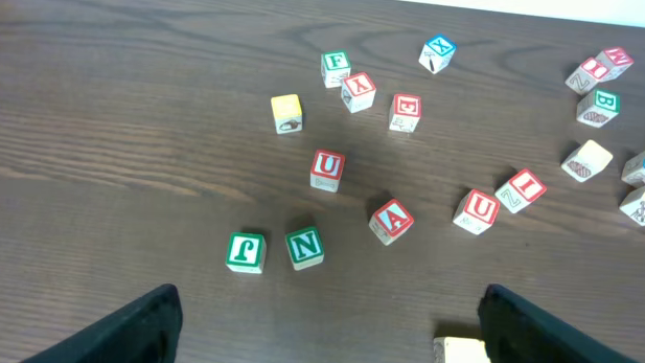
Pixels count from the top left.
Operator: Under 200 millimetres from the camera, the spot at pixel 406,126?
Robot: no
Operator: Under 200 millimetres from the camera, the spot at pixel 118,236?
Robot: no
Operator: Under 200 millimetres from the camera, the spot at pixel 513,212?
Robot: no
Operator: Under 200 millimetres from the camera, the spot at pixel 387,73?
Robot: no
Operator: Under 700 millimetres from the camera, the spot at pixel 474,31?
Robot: yes
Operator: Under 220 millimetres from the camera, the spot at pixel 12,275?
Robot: no
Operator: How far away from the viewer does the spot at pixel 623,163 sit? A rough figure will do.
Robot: about 398 millimetres
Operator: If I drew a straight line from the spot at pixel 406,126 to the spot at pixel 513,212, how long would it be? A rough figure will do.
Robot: about 151 millimetres
